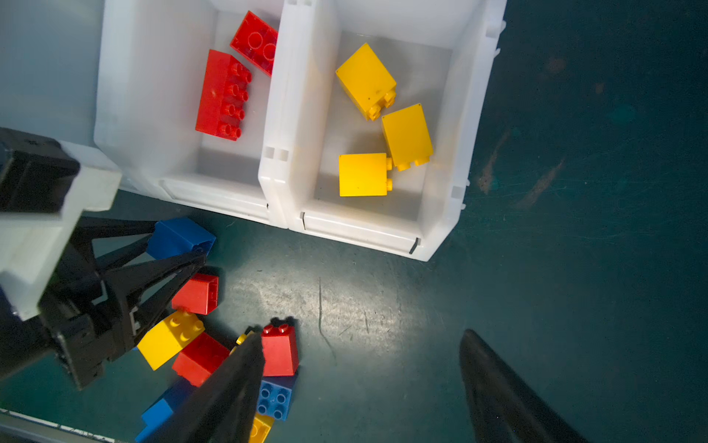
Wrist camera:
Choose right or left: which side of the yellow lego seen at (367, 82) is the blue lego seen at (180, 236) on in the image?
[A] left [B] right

A

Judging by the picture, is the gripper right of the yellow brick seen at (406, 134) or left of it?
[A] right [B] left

B

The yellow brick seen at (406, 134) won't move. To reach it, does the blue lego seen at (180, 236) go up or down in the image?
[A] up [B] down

A

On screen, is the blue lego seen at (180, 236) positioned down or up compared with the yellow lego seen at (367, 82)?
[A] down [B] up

A

